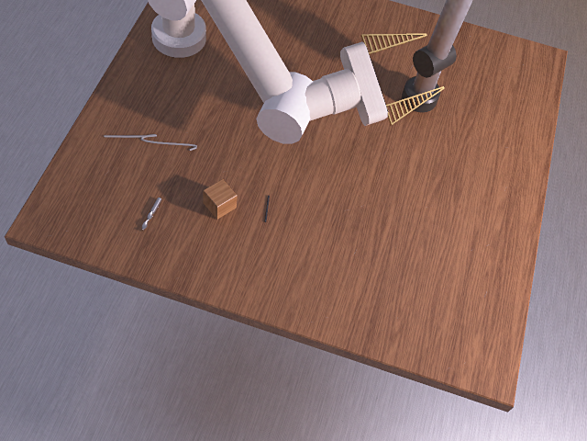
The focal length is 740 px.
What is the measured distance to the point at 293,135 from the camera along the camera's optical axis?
1.264 metres

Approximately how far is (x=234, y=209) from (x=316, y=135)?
0.232 m

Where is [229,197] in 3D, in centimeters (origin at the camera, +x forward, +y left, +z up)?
(128.0, 11.0, 3.9)

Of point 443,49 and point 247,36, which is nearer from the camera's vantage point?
point 247,36

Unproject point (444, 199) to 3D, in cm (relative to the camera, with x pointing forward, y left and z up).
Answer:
(137.5, -27.7, 3.8)

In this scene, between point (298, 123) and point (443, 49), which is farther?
point (443, 49)

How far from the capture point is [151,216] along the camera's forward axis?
1288mm

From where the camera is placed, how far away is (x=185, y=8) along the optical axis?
1.376m

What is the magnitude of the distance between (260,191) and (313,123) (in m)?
0.191

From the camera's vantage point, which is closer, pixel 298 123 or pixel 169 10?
pixel 298 123

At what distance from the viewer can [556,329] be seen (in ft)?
6.927

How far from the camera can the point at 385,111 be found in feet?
4.205

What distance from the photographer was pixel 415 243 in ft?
4.329

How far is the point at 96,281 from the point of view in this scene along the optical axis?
2042 mm

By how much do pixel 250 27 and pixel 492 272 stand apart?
590mm

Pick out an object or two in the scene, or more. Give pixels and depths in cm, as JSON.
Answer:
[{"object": "block", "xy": [219, 198], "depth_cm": 127.7}]

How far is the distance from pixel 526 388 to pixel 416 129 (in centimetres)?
91.9

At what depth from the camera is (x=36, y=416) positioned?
1.834m
